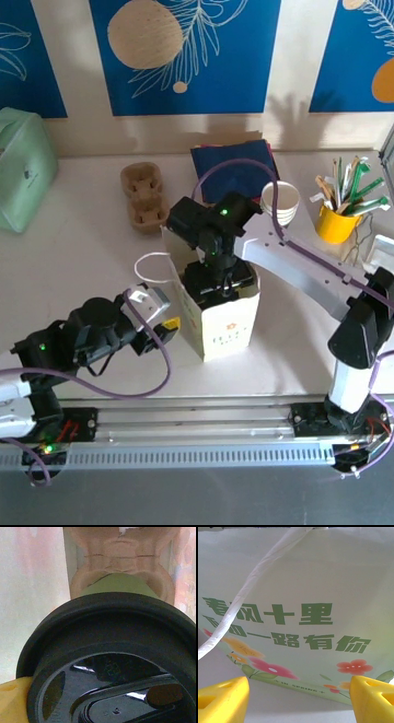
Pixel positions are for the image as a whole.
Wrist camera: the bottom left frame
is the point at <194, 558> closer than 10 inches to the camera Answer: yep
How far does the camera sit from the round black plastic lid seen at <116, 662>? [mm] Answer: 72 millimetres
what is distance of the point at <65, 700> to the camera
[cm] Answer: 7.9 centimetres
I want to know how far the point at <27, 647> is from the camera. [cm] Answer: 8.4 centimetres
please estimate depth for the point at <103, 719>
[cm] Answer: 8.6 centimetres
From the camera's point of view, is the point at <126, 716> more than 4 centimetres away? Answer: yep
